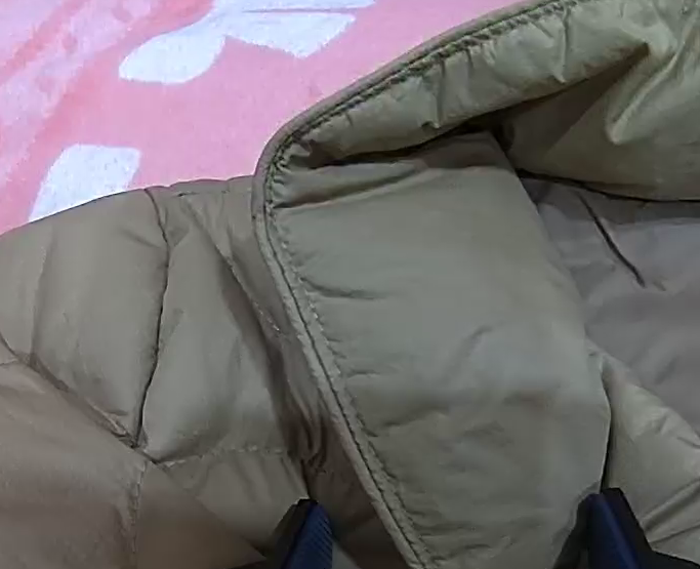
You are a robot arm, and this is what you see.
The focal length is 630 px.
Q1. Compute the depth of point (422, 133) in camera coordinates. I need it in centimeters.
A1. 11.7

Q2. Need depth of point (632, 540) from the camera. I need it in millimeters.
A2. 84

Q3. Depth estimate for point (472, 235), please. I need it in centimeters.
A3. 11.9

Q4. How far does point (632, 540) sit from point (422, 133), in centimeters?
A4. 8.1

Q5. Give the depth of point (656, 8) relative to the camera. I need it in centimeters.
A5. 9.9

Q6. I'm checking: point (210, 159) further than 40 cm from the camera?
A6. no

